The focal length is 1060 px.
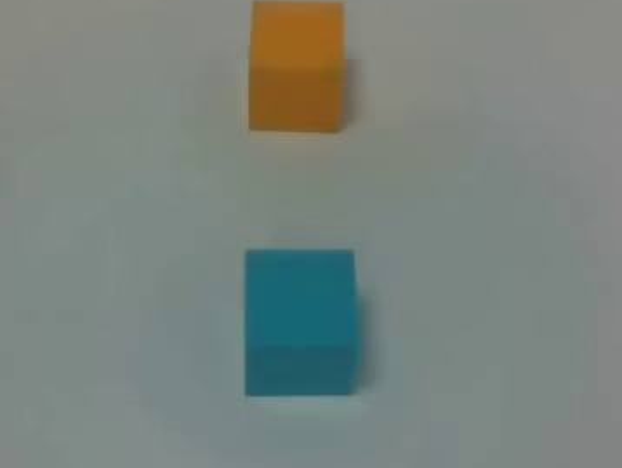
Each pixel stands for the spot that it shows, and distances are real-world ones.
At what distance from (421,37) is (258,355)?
21.4cm

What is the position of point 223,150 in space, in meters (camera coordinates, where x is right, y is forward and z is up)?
(-0.038, 0.464, 0.037)

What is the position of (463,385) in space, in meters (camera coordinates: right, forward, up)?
(0.057, 0.399, -0.057)

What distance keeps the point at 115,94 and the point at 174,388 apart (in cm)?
15.6

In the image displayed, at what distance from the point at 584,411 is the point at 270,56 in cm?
18.9

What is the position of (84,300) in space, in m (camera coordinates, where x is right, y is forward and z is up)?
(-0.089, 0.410, -0.026)

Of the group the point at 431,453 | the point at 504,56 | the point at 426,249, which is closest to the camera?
the point at 431,453

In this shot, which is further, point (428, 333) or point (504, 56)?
point (504, 56)

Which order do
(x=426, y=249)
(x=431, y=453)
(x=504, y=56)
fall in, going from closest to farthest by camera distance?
(x=431, y=453), (x=426, y=249), (x=504, y=56)

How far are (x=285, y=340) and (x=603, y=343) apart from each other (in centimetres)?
13.1

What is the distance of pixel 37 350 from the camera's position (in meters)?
0.395

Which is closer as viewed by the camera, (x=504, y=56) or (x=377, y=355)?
(x=377, y=355)

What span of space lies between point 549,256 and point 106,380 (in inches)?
7.31

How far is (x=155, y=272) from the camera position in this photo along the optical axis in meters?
0.421

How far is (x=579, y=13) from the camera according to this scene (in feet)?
1.750

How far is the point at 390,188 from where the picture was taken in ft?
1.497

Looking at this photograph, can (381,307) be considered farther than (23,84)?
No

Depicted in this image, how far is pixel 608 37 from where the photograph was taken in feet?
1.719

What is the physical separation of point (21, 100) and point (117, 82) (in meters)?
0.044

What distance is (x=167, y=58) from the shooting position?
1.630 ft

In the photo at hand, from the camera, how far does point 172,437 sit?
37.7 centimetres

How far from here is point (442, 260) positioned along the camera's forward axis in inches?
17.11

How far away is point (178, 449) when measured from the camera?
37.3cm
